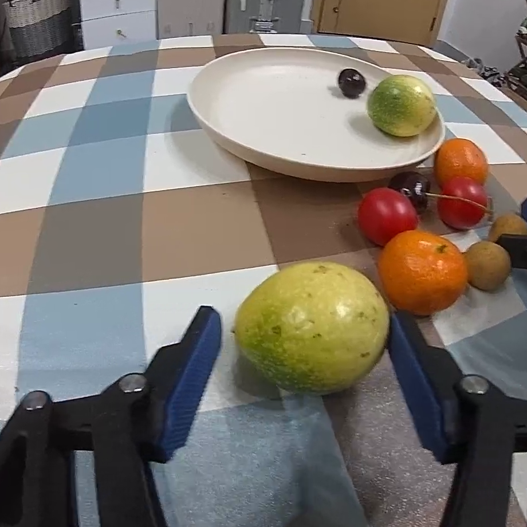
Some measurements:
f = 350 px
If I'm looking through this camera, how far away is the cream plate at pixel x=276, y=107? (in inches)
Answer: Looks like 12.2 inches.
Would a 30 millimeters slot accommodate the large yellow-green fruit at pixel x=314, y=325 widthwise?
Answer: no
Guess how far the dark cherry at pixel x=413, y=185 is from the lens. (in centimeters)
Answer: About 22.7 centimeters.
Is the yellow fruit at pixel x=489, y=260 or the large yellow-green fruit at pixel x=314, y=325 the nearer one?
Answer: The large yellow-green fruit is nearer the lens.
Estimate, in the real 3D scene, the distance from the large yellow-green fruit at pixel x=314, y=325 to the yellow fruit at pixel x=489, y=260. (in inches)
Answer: Approximately 5.3 inches.
